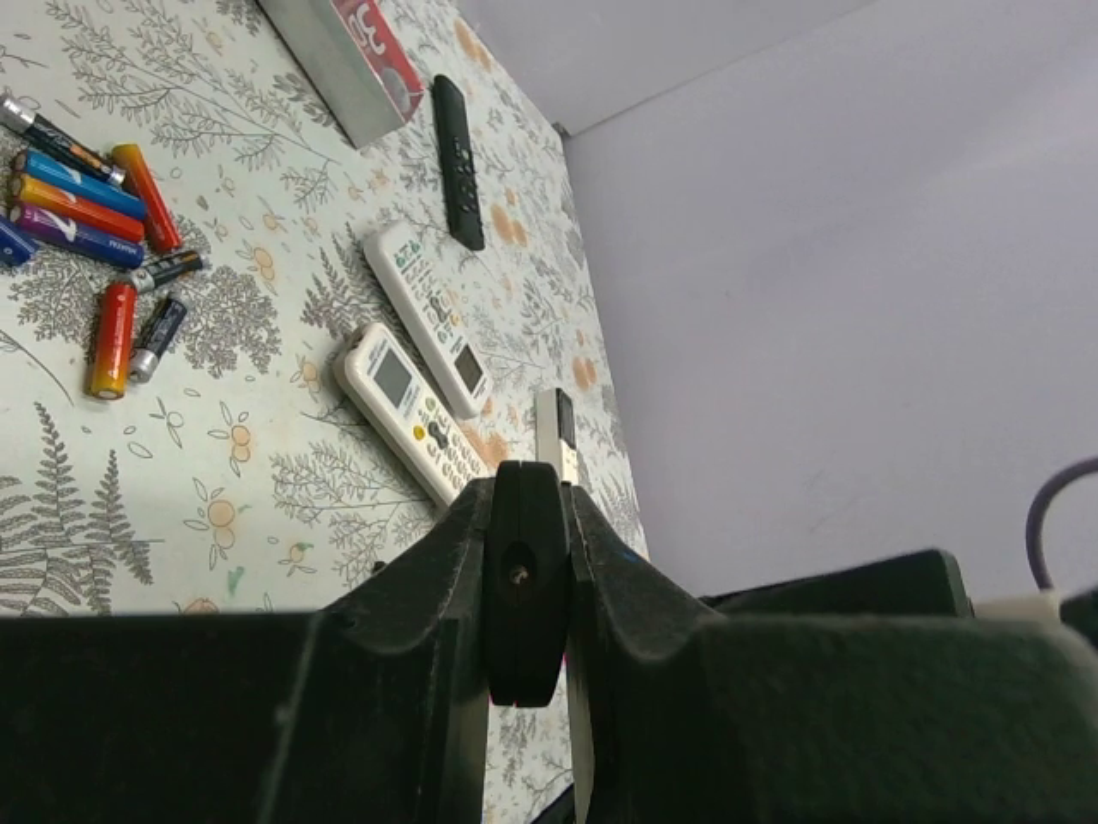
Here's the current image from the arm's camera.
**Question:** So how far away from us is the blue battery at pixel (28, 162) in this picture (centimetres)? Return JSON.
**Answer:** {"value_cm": 22.7}

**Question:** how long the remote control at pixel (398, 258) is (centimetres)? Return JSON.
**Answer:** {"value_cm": 12.9}

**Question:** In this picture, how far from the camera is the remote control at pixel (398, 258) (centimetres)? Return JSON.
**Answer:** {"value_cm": 40.6}

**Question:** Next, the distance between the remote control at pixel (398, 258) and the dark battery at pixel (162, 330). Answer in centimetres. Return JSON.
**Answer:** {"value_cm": 17.2}

